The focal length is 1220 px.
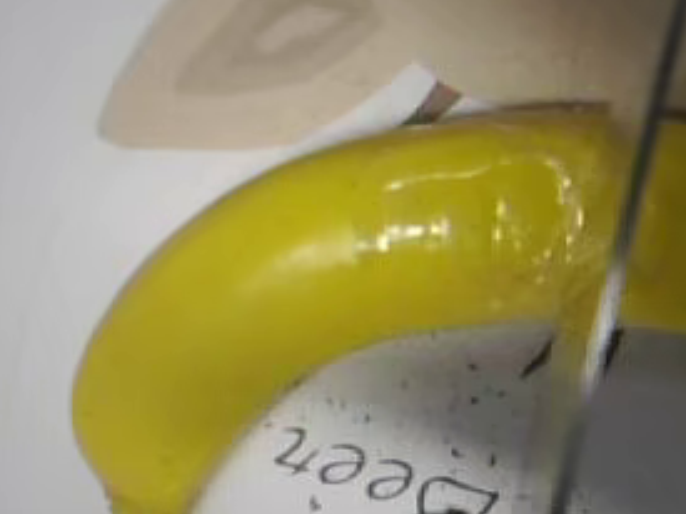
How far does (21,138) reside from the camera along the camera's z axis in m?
0.232

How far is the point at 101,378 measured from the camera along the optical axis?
20.6cm

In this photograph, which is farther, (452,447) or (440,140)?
(452,447)

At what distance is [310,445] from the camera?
0.227 m

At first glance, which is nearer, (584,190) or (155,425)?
(584,190)

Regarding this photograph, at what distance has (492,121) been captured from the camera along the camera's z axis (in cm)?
19.2

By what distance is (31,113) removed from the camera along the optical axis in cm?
23.2

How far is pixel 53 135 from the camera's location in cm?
23.1

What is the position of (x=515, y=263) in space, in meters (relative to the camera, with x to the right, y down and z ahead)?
(0.026, 0.001, 0.187)

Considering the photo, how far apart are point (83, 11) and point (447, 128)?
7.6 cm

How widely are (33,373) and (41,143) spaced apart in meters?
0.042

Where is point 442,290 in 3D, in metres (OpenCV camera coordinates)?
(0.016, 0.005, 0.190)

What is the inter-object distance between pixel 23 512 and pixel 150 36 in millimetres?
92

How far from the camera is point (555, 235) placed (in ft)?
0.607

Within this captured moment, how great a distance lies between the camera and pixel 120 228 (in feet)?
0.755

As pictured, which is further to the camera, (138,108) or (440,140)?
(138,108)

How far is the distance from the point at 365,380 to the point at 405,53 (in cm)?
5.9

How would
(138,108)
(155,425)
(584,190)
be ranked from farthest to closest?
(138,108), (155,425), (584,190)

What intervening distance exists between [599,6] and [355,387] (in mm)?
81

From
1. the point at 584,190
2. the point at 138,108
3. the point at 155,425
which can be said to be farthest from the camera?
the point at 138,108

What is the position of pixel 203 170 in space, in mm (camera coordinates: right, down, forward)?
(-25, -16, 227)

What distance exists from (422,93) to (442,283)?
0.143 ft

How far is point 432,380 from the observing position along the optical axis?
0.222 metres
